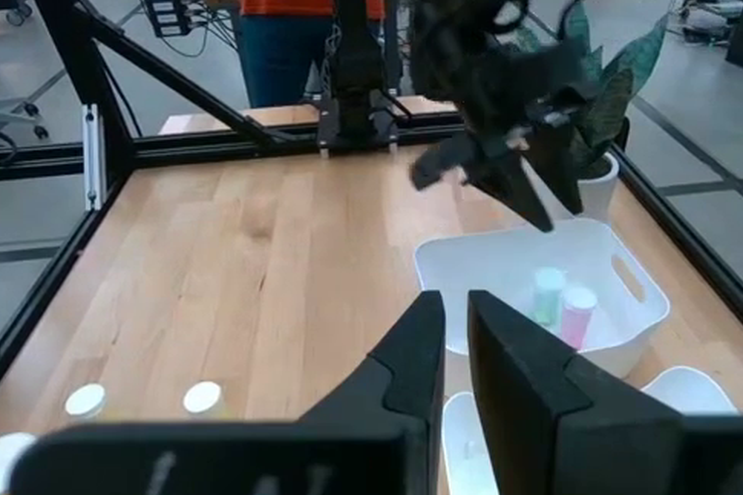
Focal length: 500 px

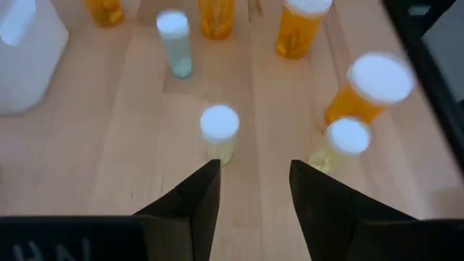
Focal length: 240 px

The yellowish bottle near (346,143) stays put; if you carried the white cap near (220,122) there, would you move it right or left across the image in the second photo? Right
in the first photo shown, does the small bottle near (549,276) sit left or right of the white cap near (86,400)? Right
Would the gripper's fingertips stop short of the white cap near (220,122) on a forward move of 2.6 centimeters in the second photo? Yes
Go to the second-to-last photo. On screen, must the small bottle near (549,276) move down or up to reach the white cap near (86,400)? Down
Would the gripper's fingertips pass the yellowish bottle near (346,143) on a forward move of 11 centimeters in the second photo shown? Yes
